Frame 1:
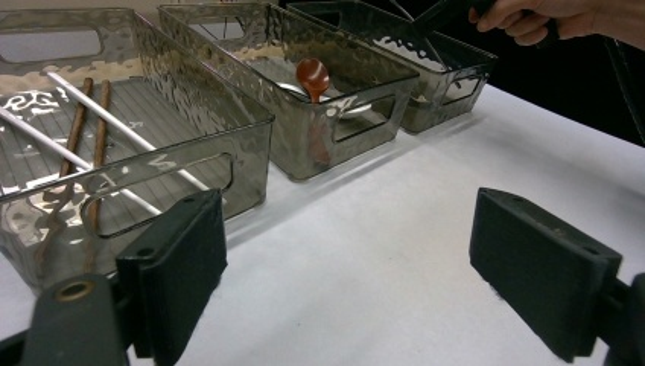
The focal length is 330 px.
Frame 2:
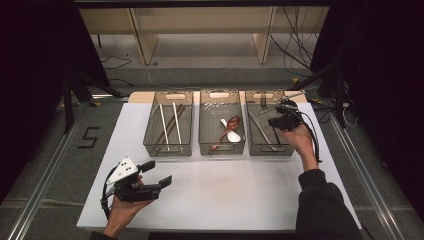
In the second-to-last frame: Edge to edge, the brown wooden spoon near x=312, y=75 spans 3.7 centimeters.
